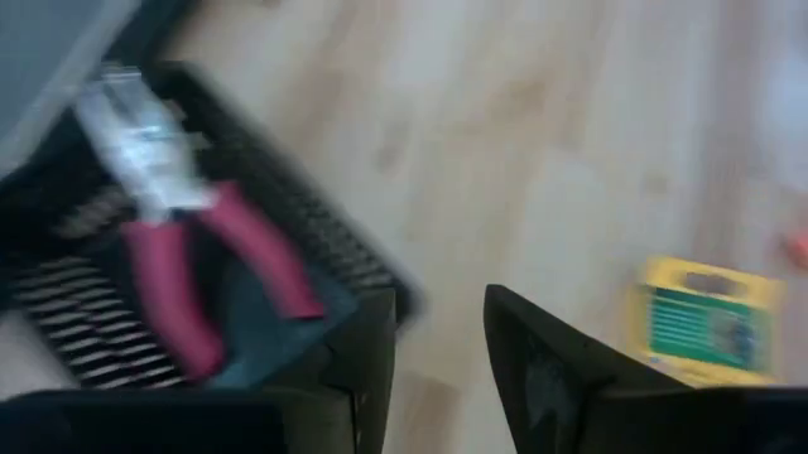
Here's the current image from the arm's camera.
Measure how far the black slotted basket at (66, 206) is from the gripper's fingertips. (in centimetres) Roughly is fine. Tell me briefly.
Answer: 19cm away.
